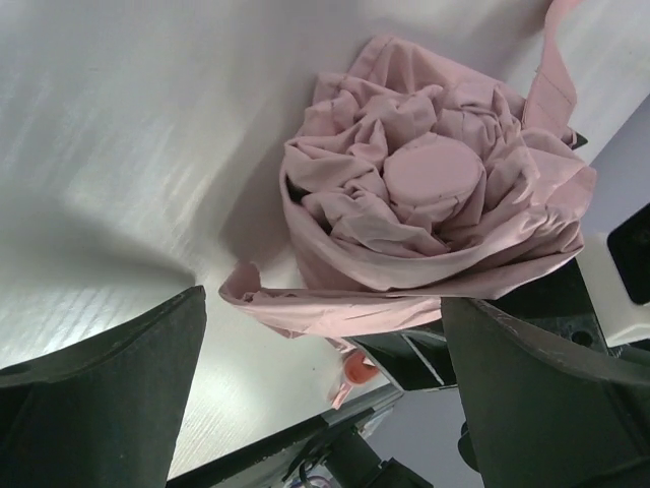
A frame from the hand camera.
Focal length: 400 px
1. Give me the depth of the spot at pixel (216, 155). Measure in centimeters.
12.2 centimeters
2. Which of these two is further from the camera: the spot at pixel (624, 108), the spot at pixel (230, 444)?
the spot at pixel (624, 108)
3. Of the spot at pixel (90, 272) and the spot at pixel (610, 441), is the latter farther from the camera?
no
